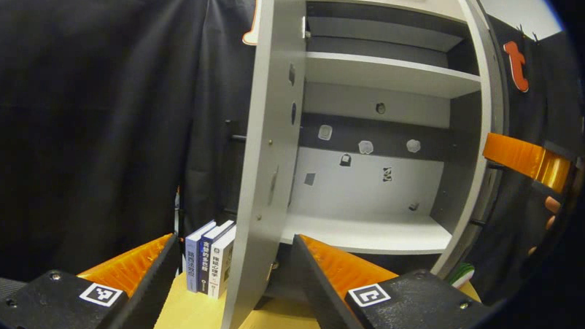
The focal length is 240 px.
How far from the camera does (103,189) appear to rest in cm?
45.0

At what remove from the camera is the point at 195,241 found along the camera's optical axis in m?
0.547

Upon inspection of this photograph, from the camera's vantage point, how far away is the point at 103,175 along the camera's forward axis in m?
0.447

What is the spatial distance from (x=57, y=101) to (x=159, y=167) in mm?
420

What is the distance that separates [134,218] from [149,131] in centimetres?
31.9

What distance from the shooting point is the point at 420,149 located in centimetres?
67.4

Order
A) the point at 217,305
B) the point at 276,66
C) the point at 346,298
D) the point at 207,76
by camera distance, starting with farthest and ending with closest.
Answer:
1. the point at 207,76
2. the point at 217,305
3. the point at 276,66
4. the point at 346,298

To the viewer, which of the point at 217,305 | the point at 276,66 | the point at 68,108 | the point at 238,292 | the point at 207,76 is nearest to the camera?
the point at 276,66

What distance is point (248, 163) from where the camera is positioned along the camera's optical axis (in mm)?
215

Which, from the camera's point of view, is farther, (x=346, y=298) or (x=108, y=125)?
(x=108, y=125)

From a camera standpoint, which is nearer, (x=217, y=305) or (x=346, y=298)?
(x=346, y=298)

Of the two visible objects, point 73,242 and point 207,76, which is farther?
point 207,76

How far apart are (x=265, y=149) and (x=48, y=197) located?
513 millimetres

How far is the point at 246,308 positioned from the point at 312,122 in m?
0.587

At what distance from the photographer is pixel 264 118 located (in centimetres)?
20.9

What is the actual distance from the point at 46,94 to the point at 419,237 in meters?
0.946

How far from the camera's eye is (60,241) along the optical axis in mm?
325

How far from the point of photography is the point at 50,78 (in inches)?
9.68

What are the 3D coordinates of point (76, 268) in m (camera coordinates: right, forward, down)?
(-0.544, 0.367, 0.364)

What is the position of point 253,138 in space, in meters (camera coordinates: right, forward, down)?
(-0.035, 0.210, -0.027)

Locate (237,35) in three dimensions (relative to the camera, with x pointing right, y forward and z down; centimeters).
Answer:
(-18.9, 74.9, -56.0)

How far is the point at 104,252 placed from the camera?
18.34 inches

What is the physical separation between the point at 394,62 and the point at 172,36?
27.12 inches
